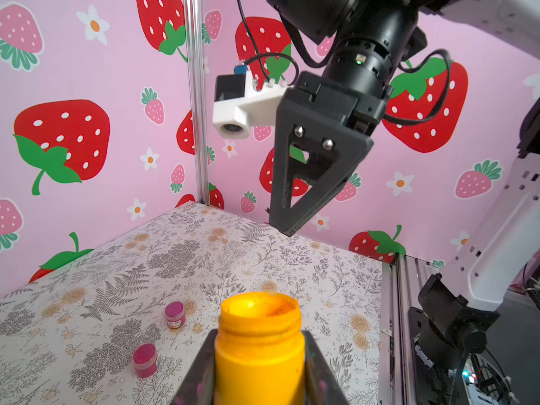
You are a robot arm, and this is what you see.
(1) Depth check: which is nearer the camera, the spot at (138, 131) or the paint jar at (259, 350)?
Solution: paint jar at (259, 350)
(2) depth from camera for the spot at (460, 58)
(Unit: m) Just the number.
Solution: 0.463
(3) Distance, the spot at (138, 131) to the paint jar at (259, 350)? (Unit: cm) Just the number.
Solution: 70.8
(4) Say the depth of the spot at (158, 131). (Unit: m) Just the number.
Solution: 0.684
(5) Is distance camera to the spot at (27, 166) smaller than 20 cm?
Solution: No
